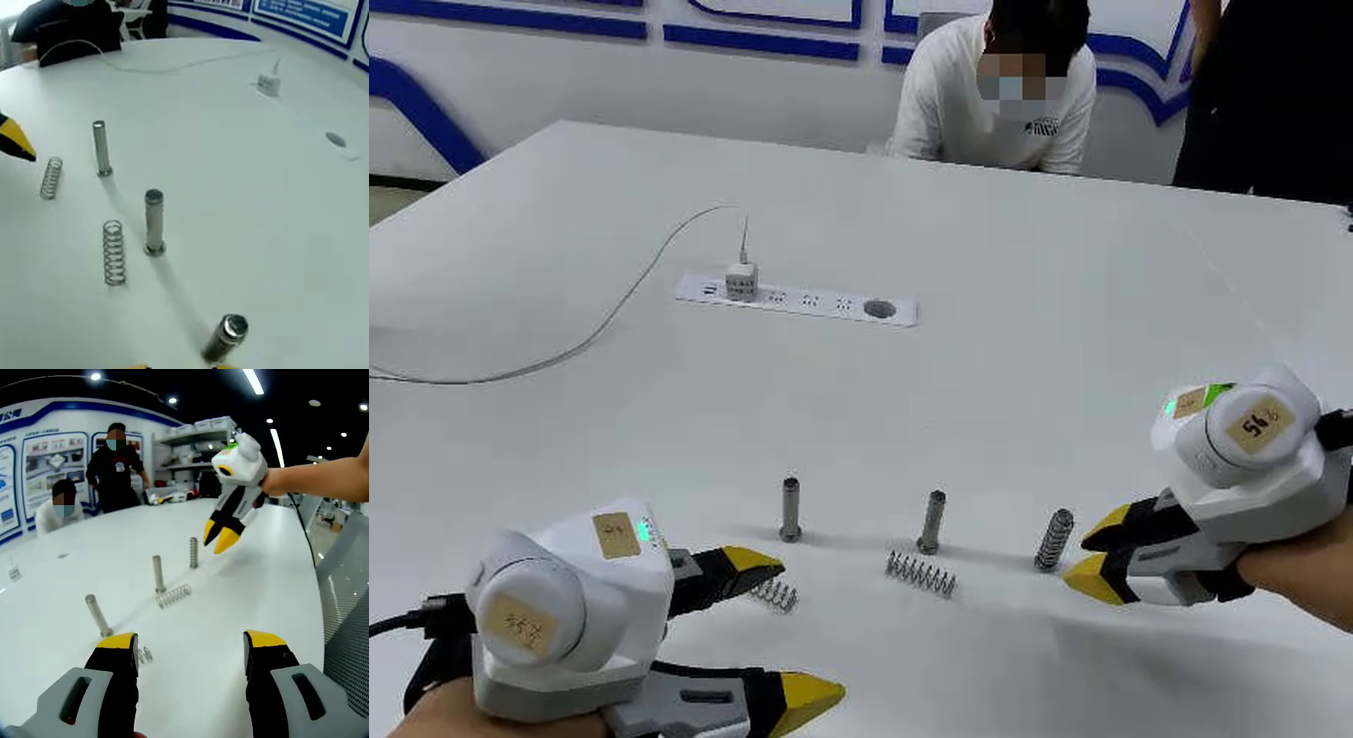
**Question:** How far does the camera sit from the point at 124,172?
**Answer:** 274 mm

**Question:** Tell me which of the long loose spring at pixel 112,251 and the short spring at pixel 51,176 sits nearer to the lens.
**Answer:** The long loose spring

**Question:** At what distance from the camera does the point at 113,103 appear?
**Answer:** 402 mm

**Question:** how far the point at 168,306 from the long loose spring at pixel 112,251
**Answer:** 63 mm

